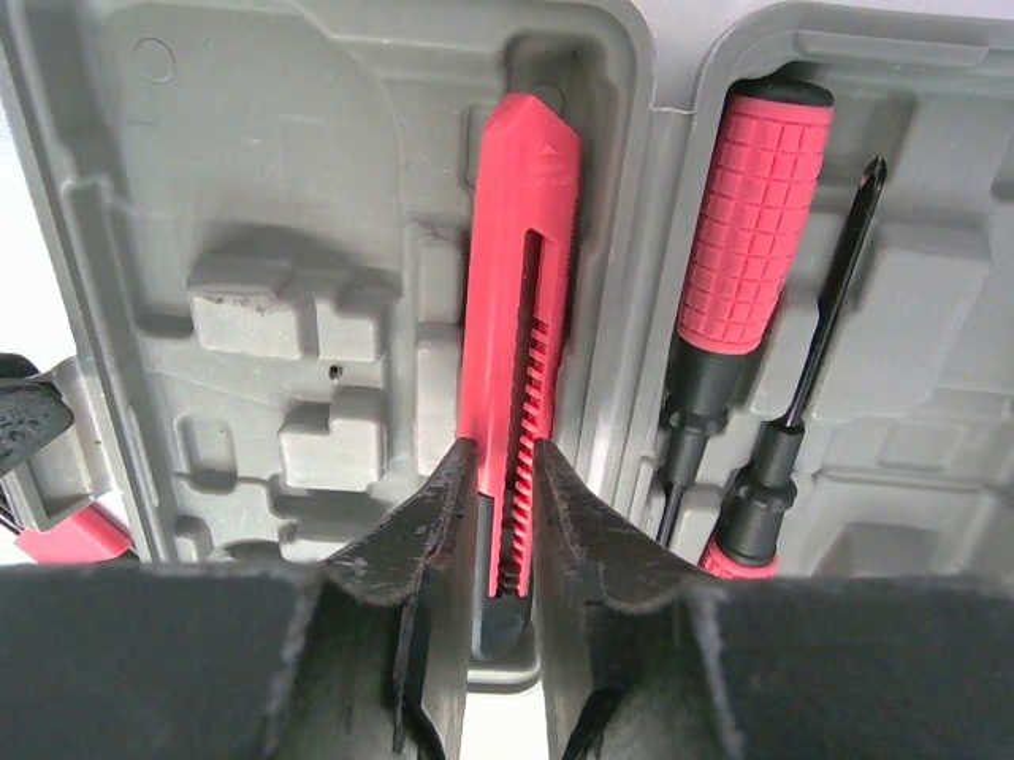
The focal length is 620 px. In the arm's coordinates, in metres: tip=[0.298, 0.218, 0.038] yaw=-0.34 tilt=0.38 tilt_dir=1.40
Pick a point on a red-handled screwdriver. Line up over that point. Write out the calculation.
Red-handled screwdriver: at (777, 122)
Spot straight below the gripper: (504, 445)
Error right in the picture ≈ 0.051 m
Error up in the picture ≈ 0.073 m
Picture right, in the arm's axes = (cos(yaw), sin(yaw)) = (cos(-0.34), sin(-0.34)) = (0.943, -0.333)
Picture up, in the arm's axes = (-sin(yaw), cos(yaw)) = (0.333, 0.943)
Move = error right × picture right + error up × picture up = 0.051 × (0.943, -0.333) + 0.073 × (0.333, 0.943) = (0.072, 0.052) m
Target = tip + move = (0.298, 0.218) + (0.072, 0.052) = (0.370, 0.270) m
Distance to move = √(0.072² + 0.052²) = 0.089 m
Already lined up (within 0.02 m)? 0.089 ≥ 0.02, so no
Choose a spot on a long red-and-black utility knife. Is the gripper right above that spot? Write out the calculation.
Long red-and-black utility knife: at (529, 159)
Spot straight below the gripper: (504, 445)
Error right in the picture ≈ 0.005 m
Error up in the picture ≈ 0.066 m
Picture right, in the arm's axes = (cos(yaw), sin(yaw)) = (cos(-0.34), sin(-0.34)) = (0.943, -0.333)
Picture up, in the arm's axes = (-sin(yaw), cos(yaw)) = (0.333, 0.943)
Move = error right × picture right + error up × picture up = 0.005 × (0.943, -0.333) + 0.066 × (0.333, 0.943) = (0.027, 0.061) m
Target = tip + move = (0.298, 0.218) + (0.027, 0.061) = (0.325, 0.279) m
Distance to move = √(0.027² + 0.061²) = 0.067 m
Lined up (within 0.02 m)? 0.067 ≥ 0.02, so no
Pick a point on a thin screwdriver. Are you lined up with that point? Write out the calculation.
Thin screwdriver: at (740, 550)
Spot straight below the gripper: (504, 445)
Error right in the picture ≈ 0.065 m
Error up in the picture ≈ -0.037 m
Picture right, in the arm's axes = (cos(yaw), sin(yaw)) = (cos(-0.34), sin(-0.34)) = (0.943, -0.333)
Picture up, in the arm's axes = (-sin(yaw), cos(yaw)) = (0.333, 0.943)
Move = error right × picture right + error up × picture up = 0.065 × (0.943, -0.333) + (-0.037) × (0.333, 0.943) = (0.049, -0.057) m
Target = tip + move = (0.298, 0.218) + (0.049, -0.057) = (0.347, 0.161) m
Distance to move = √(0.049² + (-0.057)²) = 0.075 m
Lined up (within 0.02 m)? 0.075 ≥ 0.02, so no
